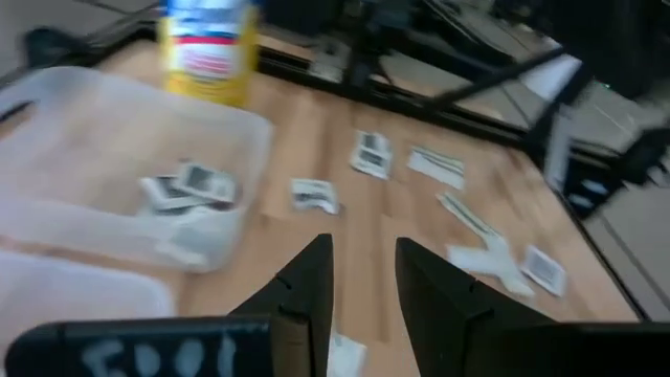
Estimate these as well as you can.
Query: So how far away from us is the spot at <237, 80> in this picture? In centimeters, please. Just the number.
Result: 41.2
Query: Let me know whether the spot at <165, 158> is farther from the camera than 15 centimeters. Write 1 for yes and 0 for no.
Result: 1
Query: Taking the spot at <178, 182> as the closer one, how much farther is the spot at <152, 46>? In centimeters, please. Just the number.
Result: 21.6
